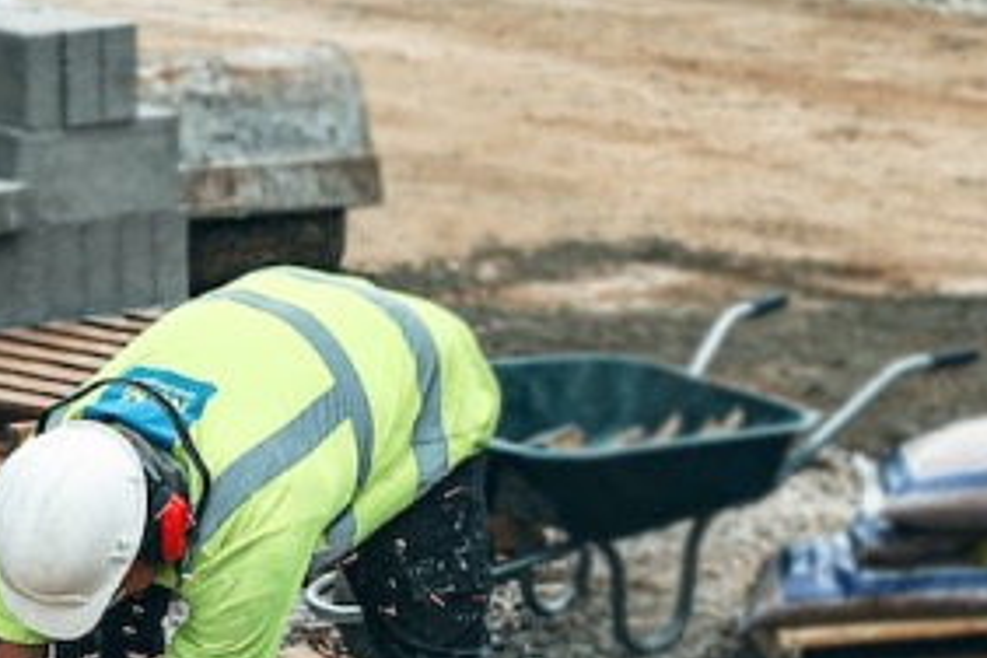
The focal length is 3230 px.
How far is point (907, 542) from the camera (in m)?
8.273
